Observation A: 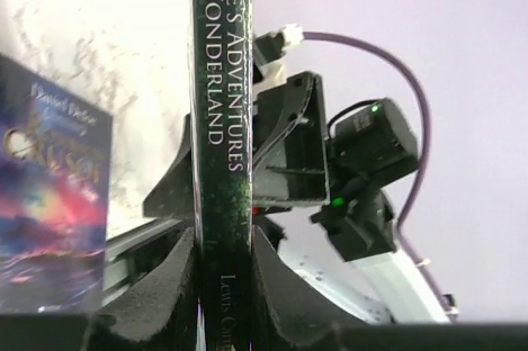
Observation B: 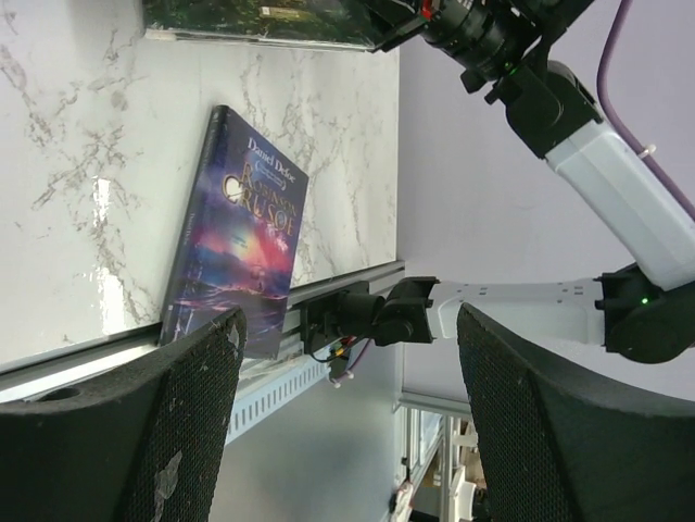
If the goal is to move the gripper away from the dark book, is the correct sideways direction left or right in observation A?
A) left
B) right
B)
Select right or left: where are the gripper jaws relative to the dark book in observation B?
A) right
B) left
A)
